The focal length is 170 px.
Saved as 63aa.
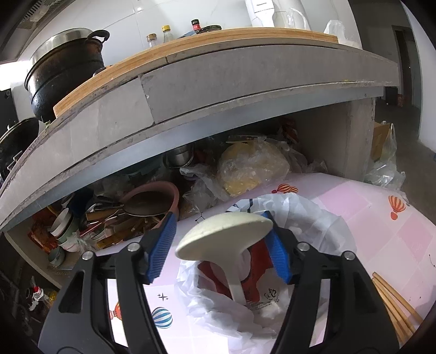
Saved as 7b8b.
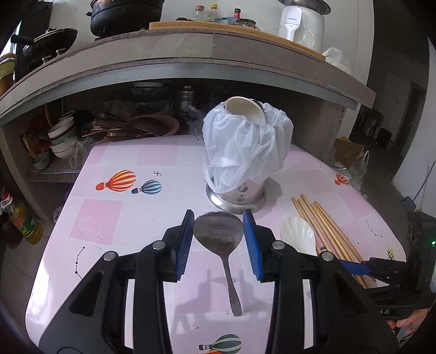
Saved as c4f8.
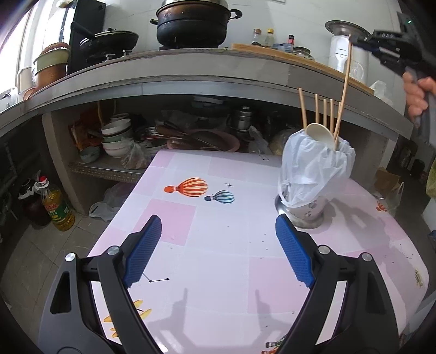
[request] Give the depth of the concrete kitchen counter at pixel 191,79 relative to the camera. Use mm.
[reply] ~335 mm.
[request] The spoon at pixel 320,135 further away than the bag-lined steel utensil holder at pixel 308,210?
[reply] No.
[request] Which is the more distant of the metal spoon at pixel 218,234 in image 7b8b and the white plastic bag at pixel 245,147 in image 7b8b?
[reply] The white plastic bag.
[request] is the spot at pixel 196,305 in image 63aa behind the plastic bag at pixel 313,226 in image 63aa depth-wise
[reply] No.
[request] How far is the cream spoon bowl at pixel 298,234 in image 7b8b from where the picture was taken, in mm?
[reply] ~261 mm.
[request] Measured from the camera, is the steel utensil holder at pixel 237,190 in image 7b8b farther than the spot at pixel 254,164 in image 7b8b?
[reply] Yes.
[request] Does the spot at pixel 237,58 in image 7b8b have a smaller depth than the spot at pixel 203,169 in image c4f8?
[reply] Yes.
